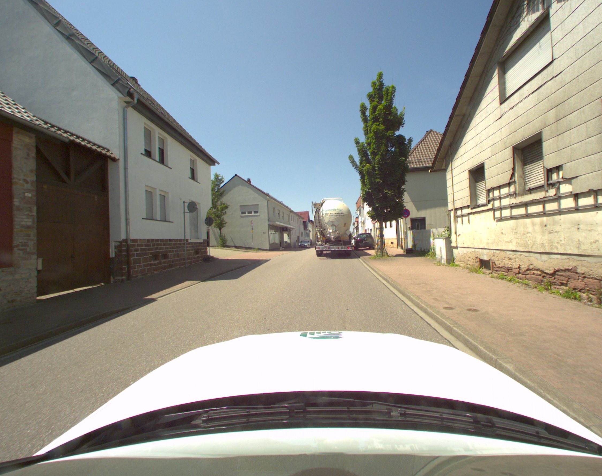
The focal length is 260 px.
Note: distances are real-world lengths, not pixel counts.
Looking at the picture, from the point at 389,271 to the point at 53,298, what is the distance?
403 inches

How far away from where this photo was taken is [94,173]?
32.3 feet

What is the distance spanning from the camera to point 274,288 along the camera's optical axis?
25.1 ft

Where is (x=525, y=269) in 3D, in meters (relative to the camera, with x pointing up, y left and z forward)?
(-0.73, -5.28, 5.77)

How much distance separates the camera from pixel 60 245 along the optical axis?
27.3 feet

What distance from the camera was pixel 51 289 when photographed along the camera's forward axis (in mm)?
8033

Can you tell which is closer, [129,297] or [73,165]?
[129,297]

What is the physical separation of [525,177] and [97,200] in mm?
13123

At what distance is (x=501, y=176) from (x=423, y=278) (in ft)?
10.9

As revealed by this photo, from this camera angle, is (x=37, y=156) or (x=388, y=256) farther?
(x=388, y=256)

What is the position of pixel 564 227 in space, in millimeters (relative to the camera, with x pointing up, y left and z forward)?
(191, -5011, 4607)

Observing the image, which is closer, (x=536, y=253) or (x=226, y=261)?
(x=536, y=253)

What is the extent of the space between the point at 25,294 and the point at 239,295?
5140 mm

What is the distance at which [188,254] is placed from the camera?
1548cm

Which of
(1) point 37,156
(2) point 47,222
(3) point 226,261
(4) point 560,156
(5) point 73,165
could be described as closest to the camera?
(4) point 560,156

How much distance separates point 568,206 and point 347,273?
6589 mm

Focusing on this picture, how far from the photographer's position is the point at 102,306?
680 centimetres

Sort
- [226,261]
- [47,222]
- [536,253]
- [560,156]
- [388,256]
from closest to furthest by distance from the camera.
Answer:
1. [560,156]
2. [536,253]
3. [47,222]
4. [388,256]
5. [226,261]

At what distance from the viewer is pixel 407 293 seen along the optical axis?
6.09 meters

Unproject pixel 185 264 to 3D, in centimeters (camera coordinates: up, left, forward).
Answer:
(-140, 624, 1472)

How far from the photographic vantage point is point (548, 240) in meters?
4.98

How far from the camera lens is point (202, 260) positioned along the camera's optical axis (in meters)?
17.4

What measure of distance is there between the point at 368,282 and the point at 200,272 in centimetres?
799
